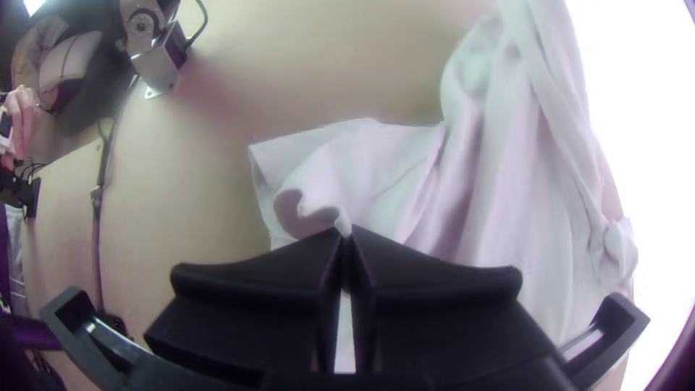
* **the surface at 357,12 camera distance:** 12.9 in
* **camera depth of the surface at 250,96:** 9.8 in
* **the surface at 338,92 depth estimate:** 10.1 in
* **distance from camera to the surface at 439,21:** 13.3 in
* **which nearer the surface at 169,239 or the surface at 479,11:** the surface at 169,239
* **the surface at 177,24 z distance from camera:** 9.3 in
